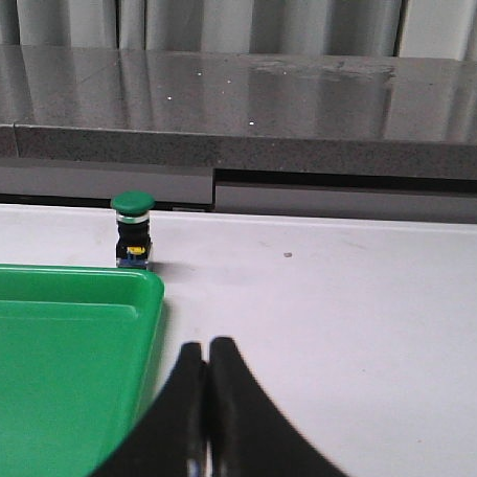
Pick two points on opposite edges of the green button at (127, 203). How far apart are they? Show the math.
Real span ≈ 3.7 cm
Edge pixels: (111, 203), (154, 203)
Span in pixels = 154 - 111 = 43 px
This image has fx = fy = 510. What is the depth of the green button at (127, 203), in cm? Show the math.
Depth = focal length * real span / span in pixels = 510 * 3.7 / 43 = 43.9 cm
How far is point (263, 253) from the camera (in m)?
0.526
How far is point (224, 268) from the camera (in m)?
0.501
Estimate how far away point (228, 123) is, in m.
0.603
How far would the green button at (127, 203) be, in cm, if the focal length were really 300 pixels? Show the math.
Depth = focal length * real span / span in pixels = 300 * 3.7 / 43 = 25.8 cm
